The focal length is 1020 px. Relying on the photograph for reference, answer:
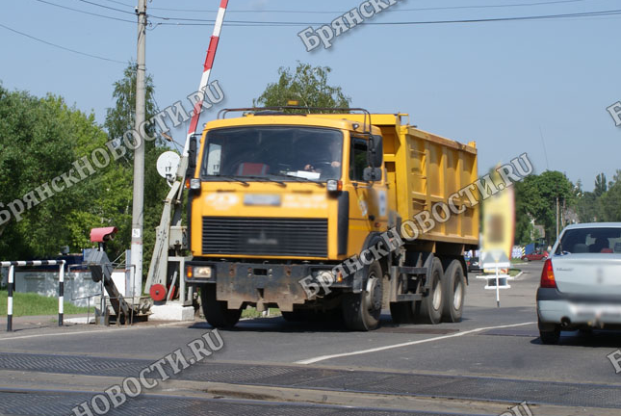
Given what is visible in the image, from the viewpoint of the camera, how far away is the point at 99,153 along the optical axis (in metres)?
24.2

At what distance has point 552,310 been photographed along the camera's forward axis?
13.8m

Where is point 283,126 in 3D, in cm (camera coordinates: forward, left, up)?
(1602, 42, 127)

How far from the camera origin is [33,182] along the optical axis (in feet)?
182

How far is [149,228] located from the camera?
7845cm

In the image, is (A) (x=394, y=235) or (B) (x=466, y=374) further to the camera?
(A) (x=394, y=235)

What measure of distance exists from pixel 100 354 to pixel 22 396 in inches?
128

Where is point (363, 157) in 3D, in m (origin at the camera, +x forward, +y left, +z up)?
(16.23, -0.83, 0.80)

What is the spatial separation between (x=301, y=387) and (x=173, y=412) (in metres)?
1.83

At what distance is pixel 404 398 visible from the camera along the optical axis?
966cm

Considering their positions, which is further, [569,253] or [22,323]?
[22,323]

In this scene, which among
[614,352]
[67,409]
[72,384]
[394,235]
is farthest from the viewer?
[394,235]

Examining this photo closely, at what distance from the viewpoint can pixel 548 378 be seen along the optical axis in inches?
436

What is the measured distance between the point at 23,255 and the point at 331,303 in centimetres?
4712

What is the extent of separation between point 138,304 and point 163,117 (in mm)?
4284

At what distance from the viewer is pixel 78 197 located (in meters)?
58.6

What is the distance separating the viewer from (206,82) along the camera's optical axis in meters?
20.7

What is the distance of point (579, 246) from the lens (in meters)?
14.2

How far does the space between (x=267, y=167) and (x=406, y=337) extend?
3.44 meters

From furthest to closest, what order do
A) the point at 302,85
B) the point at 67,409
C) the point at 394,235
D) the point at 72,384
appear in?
the point at 302,85
the point at 394,235
the point at 72,384
the point at 67,409

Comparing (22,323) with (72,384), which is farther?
(22,323)

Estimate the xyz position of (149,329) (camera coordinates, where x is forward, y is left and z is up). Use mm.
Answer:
(17018, 2696, -2043)

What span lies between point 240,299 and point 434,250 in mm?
5075
